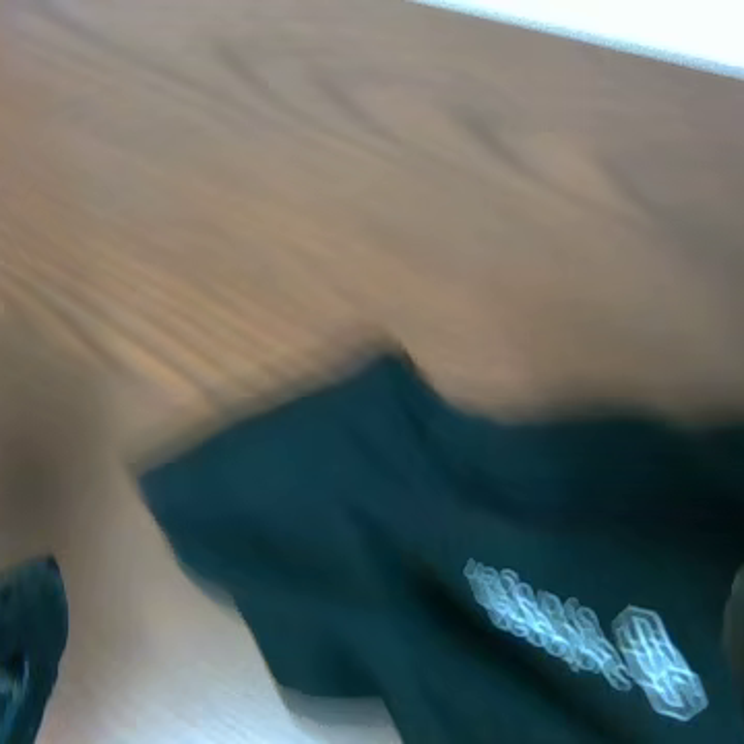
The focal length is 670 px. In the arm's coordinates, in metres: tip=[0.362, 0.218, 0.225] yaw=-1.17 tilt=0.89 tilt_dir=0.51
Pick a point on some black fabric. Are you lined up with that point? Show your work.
Black fabric: at (352, 505)
Where the gripper would land if lowered straight down: (464, 671)
Gap right in the picture ≈ -0.054 m
Gap up in the picture ≈ 0.076 m
Picture right, in the arm's axes = (cos(yaw), sin(yaw)) = (cos(-1.17), sin(-1.17)) = (0.390, -0.921)
Picture up, in the arm's axes = (-sin(yaw), cos(yaw)) = (0.921, 0.390)
Move = gap right · picture right + gap up · picture up = -0.054 · (0.390, -0.921) + 0.076 · (0.921, 0.390) = (0.049, 0.079) m
New position = tip + move = (0.362, 0.218) + (0.049, 0.079) = (0.411, 0.297) m
Distance to move = √(0.049² + 0.079²) = 0.093 m
Lined up (within 0.02 m)? 0.093 ≥ 0.02, so no
